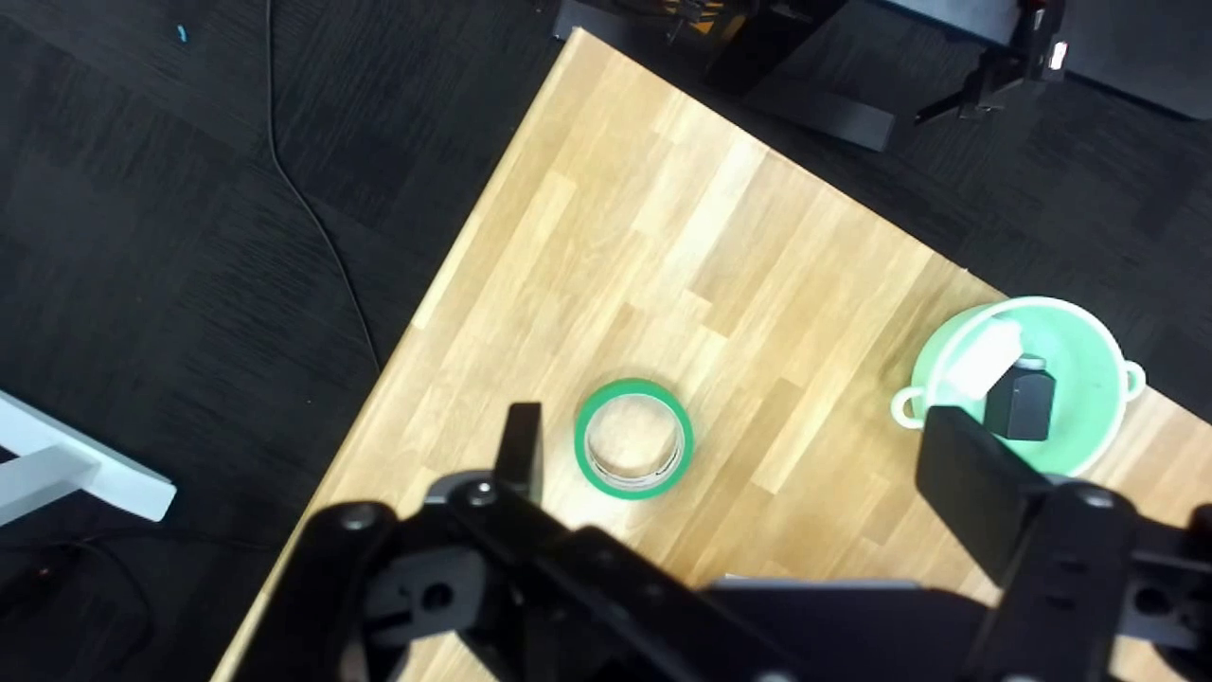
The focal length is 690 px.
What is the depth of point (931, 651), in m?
0.084
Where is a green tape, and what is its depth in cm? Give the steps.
Position in the image: (646, 486)
Edge pixels: (634, 378), (634, 499)
Apparent size = 499 − 378 = 121 px
Actual size ≈ 10.2 cm
Distance from the camera = focal length × actual size ÷ apparent size = 690 × 10.2 ÷ 121 = 58.2 cm
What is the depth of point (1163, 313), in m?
1.389
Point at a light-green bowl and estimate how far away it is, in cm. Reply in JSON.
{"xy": [1066, 337], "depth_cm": 56.2}
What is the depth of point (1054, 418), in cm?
58.4
